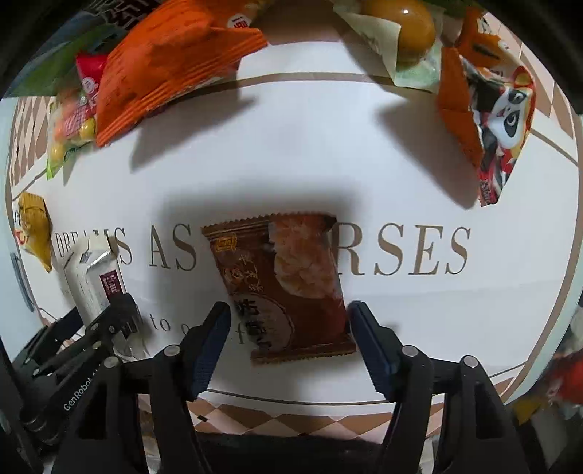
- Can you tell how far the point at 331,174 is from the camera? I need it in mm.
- approximately 104 mm
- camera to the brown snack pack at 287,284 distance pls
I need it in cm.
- approximately 11 cm
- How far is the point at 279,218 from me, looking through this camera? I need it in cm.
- approximately 11 cm
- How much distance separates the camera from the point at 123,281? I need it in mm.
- approximately 141 mm
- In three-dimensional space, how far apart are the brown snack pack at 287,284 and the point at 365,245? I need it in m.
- approximately 0.04 m
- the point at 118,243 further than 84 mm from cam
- yes
